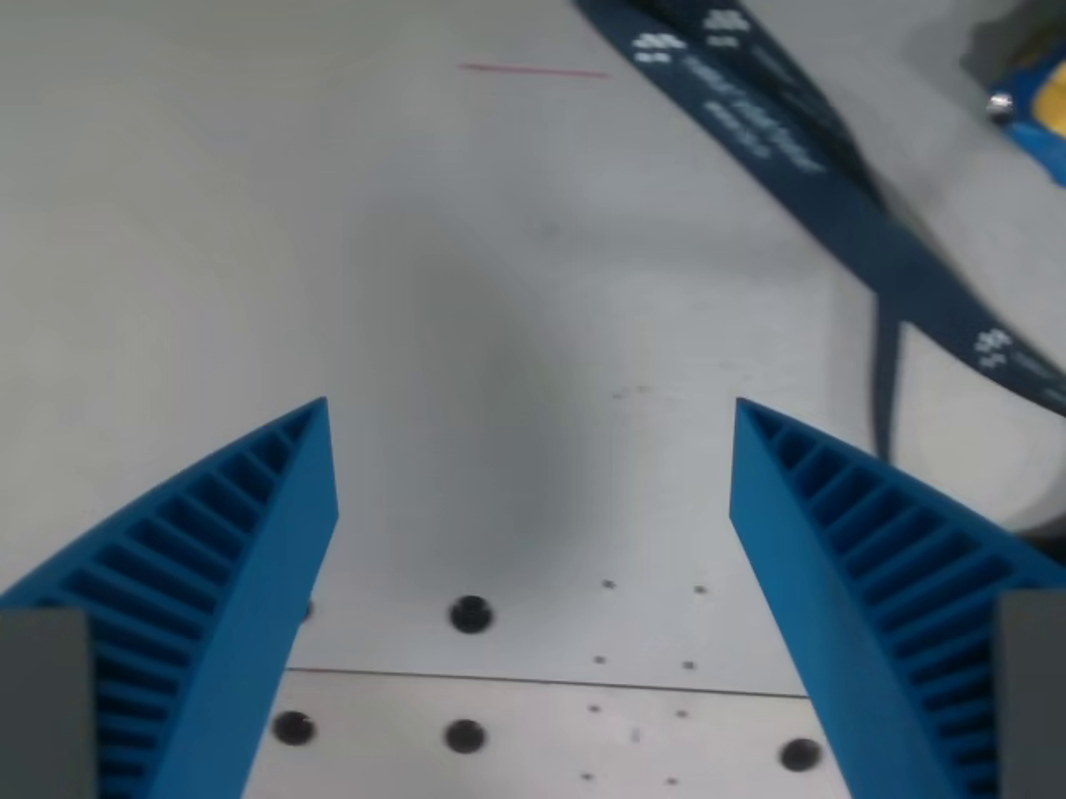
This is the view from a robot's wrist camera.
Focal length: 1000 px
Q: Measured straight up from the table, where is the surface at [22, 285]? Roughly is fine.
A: 0 millimetres
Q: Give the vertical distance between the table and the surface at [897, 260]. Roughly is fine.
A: 15 millimetres
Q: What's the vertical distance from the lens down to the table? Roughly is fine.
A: 331 millimetres
